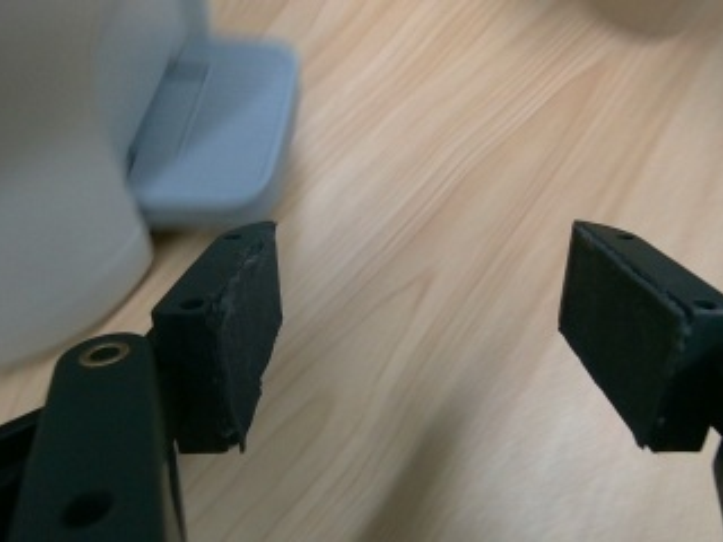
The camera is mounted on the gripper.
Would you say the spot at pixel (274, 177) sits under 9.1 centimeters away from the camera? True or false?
false
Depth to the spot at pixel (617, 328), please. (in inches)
roughly 3 inches
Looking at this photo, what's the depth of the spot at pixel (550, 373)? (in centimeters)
roughly 14 centimeters
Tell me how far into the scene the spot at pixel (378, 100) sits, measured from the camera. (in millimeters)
roughly 196 millimeters
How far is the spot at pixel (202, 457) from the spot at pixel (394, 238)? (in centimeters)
roughly 9 centimeters
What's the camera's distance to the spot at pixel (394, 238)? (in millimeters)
roughly 164 millimeters
